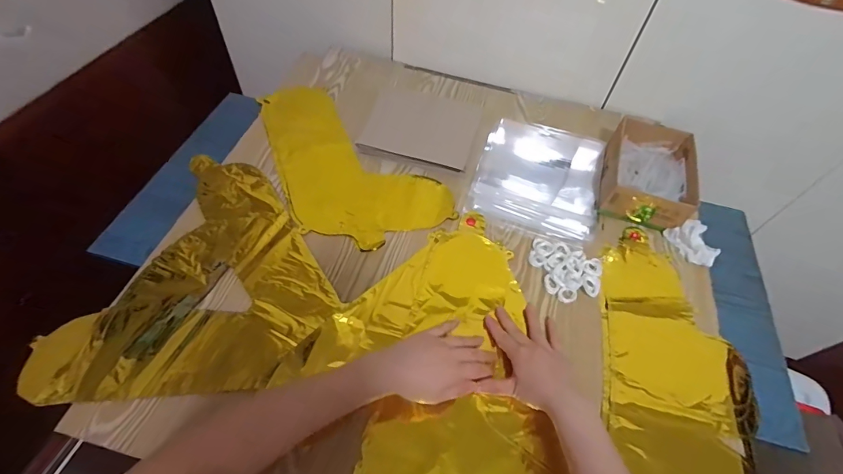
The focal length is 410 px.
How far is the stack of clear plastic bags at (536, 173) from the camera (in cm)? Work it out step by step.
Endpoints: (471, 184), (596, 220)
Real size ≈ 23.2 cm
Apparent size = √((596 − 471)² + (220 − 184)²) = 130 px
Distance = focal length × real size / apparent size = 410 × 23.2 / 130 = 73.2 cm
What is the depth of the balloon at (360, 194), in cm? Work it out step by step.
Endpoints: (262, 99), (429, 229)
Real size ≈ 36.3 cm
Apparent size = √((429 − 262)² + (229 − 99)²) = 212 px
Distance = focal length × real size / apparent size = 410 × 36.3 / 212 = 70.2 cm
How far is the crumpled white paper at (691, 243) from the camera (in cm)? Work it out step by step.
Endpoints: (673, 227), (711, 267)
Real size ≈ 8.4 cm
Apparent size = √((711 − 673)² + (267 − 227)²) = 55 px
Distance = focal length × real size / apparent size = 410 × 8.4 / 55 = 62.6 cm
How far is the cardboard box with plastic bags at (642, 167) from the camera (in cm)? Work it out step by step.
Endpoints: (649, 122), (649, 227)
Real size ≈ 17.5 cm
Apparent size = 227 − 122 = 105 px
Distance = focal length × real size / apparent size = 410 × 17.5 / 105 = 68.3 cm
